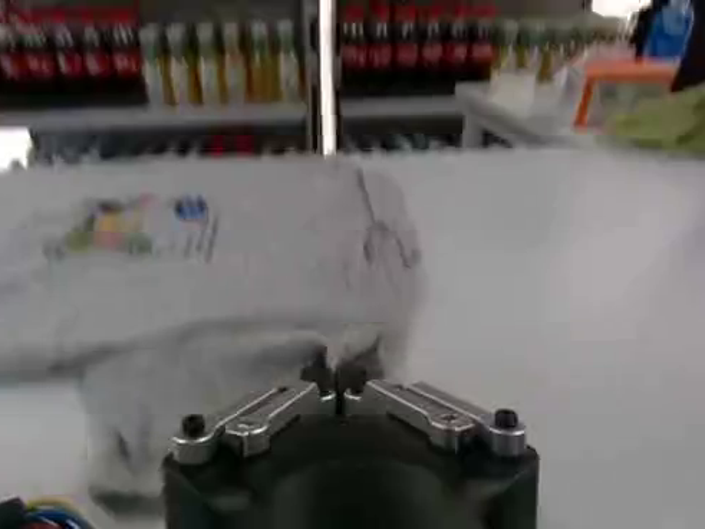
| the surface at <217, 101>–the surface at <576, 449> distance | 1.26 m |
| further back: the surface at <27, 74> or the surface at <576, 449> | The surface at <27, 74> |
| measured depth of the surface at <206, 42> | 1.21 m |
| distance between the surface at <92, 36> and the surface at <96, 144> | 0.27 m |
